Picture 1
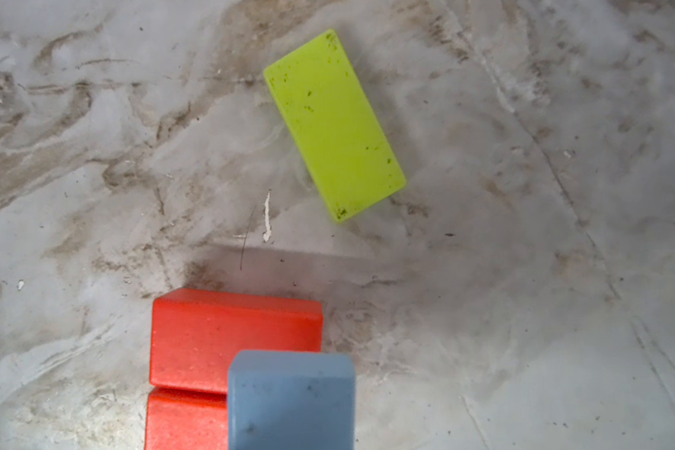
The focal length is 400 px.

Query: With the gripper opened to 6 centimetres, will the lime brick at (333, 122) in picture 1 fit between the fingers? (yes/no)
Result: Yes.
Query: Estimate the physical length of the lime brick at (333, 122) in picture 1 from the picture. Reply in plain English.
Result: My estimate is 6.0 centimetres.
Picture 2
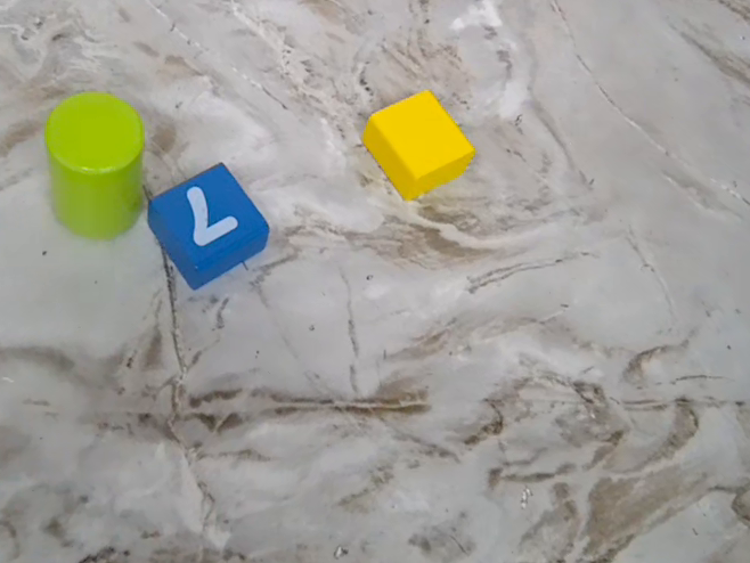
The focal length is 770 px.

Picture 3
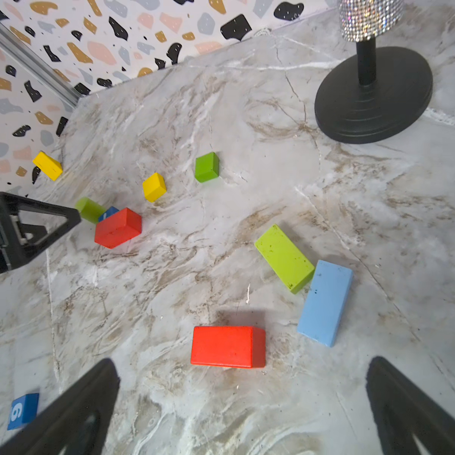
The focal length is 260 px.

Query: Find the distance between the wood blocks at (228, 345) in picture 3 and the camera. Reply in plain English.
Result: It's 21.4 centimetres away.
